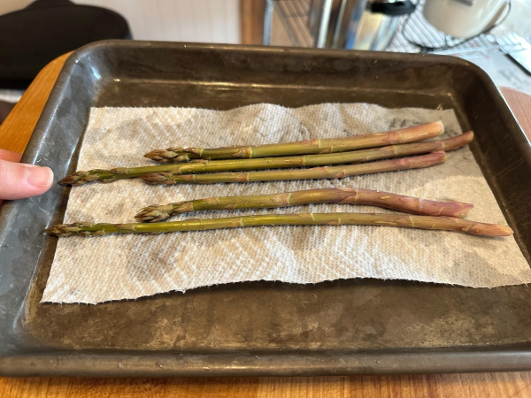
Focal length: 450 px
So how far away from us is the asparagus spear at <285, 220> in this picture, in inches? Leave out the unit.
10.3
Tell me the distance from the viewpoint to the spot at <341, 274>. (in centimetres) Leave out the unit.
24.6
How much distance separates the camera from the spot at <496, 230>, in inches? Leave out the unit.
10.3
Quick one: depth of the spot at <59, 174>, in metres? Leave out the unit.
0.274
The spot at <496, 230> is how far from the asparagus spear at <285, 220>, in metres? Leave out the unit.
0.123
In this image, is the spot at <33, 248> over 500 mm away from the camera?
No.
